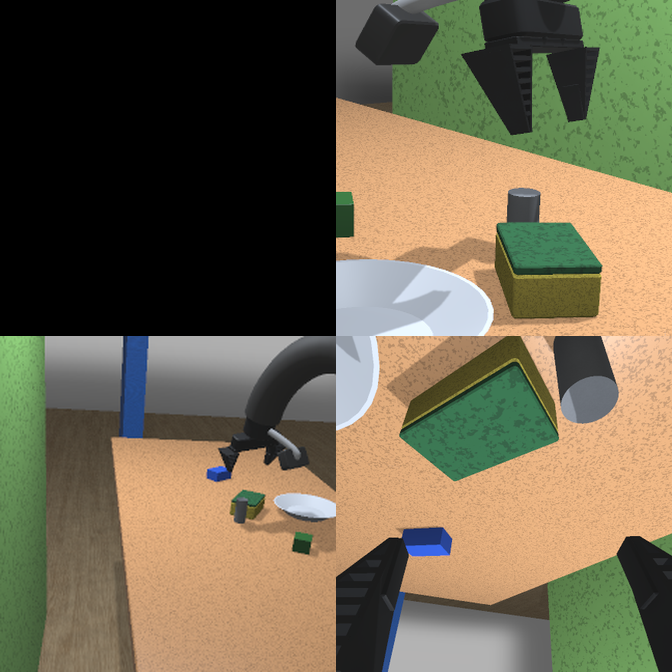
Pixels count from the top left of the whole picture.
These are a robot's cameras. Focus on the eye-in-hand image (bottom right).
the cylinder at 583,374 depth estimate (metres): 0.114
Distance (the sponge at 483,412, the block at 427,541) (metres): 0.236
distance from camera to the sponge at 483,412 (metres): 0.147
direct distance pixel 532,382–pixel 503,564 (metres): 0.367
